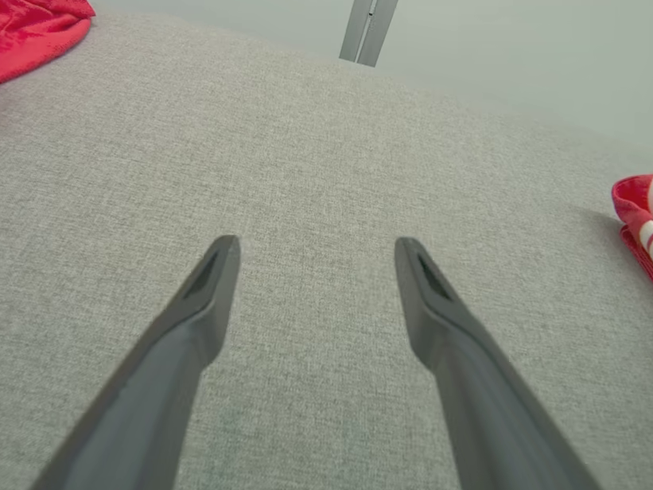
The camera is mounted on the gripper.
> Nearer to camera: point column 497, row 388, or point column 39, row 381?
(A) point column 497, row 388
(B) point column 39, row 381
A
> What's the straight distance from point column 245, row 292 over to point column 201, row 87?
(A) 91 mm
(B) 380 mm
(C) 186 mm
C
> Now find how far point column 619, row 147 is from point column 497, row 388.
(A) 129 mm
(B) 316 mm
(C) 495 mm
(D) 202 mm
C
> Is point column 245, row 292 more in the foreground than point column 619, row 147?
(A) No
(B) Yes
B
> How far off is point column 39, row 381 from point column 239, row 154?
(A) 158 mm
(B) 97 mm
A
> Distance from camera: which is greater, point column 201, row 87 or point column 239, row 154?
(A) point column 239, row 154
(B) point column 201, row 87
B
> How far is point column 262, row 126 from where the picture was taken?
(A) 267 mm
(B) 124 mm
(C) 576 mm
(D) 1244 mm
A
